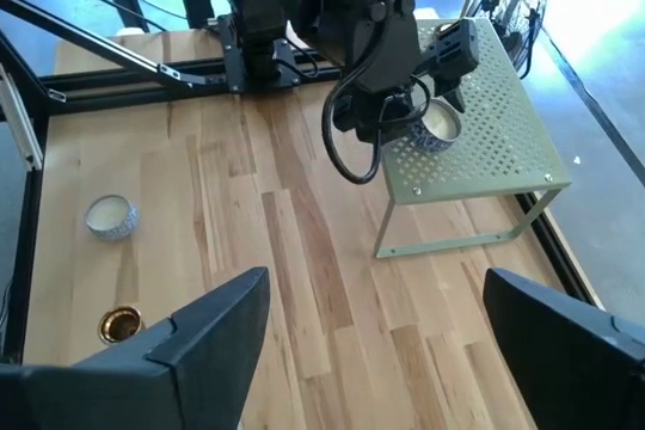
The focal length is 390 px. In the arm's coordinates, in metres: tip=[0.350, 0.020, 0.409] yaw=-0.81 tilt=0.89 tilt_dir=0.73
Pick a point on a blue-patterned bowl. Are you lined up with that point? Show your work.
Blue-patterned bowl: pixel (434, 131)
Going straight down, the gripper lands at: (346, 407)
Offset right in the picture ≈ 0.100 m
Offset up in the picture ≈ 0.283 m
Picture right, in the arm's axes = (cos(yaw), sin(yaw)) = (cos(-0.81), sin(-0.81)) = (0.689, -0.724)
Picture up, in the arm's axes = (-sin(yaw), cos(yaw)) = (0.724, 0.689)
Move = offset right · picture right + offset up · picture up = 0.100 · (0.689, -0.724) + 0.283 · (0.724, 0.689) = (0.274, 0.123) m
New position = tip + move = (0.350, 0.020) + (0.274, 0.123) = (0.624, 0.143) m
Distance to move = √(0.274² + 0.123²) = 0.300 m
Lined up (within 0.02 m)? 0.300 ≥ 0.02, so no
